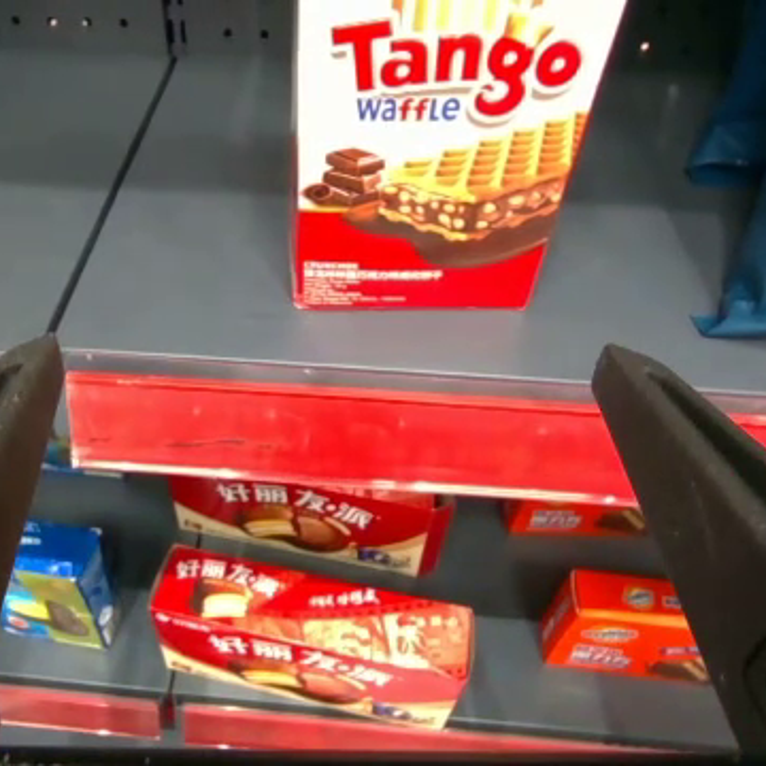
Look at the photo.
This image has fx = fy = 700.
Operator: Tell me the distance from the camera to the red carton near (615, 628). Roughly is fine. Write numbers in words.
Robot: fifty-three centimetres
Operator: How far does the glossy rectangular wafer box near (352, 647) extend at its longest? Roughly is fine. Write numbers in words.
Robot: twenty-four centimetres
Operator: Tell me how far it is between the red carton near (615, 628) and the glossy rectangular wafer box near (352, 647). Roughly is fine. Write numbers in words.
Robot: twenty-one centimetres
